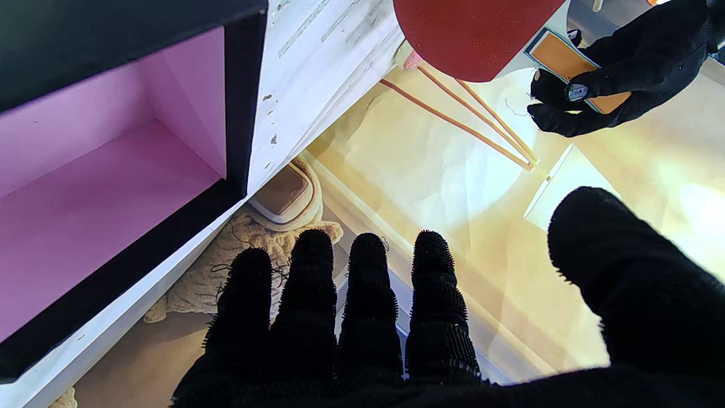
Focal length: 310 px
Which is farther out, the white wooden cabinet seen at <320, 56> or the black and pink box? white wooden cabinet
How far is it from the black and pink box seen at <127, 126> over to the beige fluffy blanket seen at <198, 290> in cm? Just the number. 38.6
